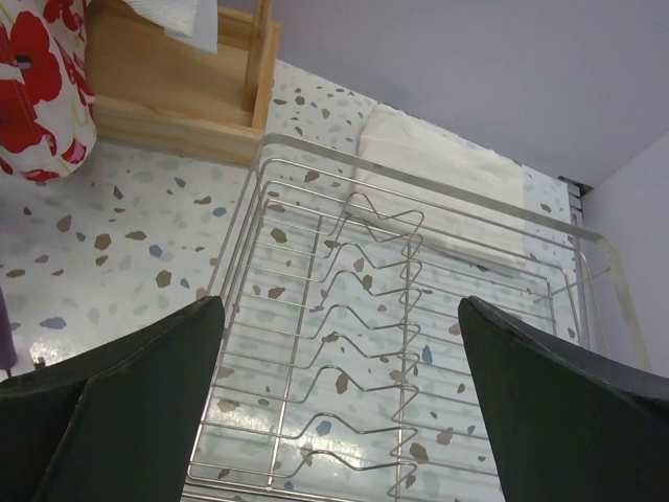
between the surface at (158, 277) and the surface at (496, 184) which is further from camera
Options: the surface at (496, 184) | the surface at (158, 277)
the surface at (496, 184)
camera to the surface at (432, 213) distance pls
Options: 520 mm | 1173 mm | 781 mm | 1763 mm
520 mm
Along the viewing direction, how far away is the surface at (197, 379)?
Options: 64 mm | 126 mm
126 mm
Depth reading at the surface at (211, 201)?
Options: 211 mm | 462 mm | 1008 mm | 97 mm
462 mm
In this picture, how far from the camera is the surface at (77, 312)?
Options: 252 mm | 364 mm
364 mm
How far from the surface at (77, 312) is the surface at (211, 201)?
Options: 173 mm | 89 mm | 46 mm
173 mm
